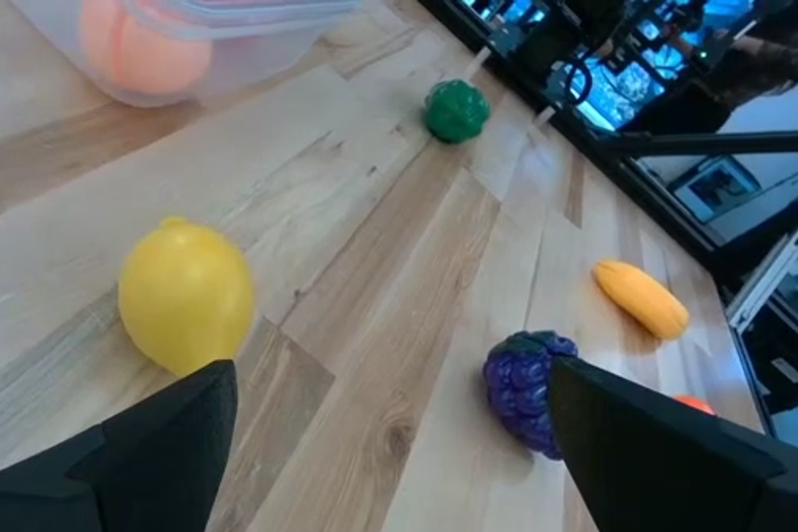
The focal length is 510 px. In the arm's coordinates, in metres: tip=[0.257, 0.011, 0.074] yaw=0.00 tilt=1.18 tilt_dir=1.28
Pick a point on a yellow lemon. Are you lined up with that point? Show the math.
Yellow lemon: pixel (186, 296)
Going straight down, the gripper lands at: (220, 501)
Gap right in the image ≈ -0.035 m
Gap up in the image ≈ 0.042 m
Image right, in the arm's axes = (cos(yaw), sin(yaw)) = (cos(0.00), sin(0.00)) = (1.000, 0.000)
Image up, in the arm's axes = (-sin(yaw), cos(yaw)) = (0.000, 1.000)
Move = gap right · image right + gap up · image up = -0.035 · (1.000, 0.000) + 0.042 · (0.000, 1.000) = (-0.035, 0.042) m
New position = tip + move = (0.257, 0.011) + (-0.035, 0.042) = (0.222, 0.053) m
Distance to move = √((-0.035)² + 0.042²) = 0.055 m
Lined up (within 0.02 m)? 0.055 ≥ 0.02, so no
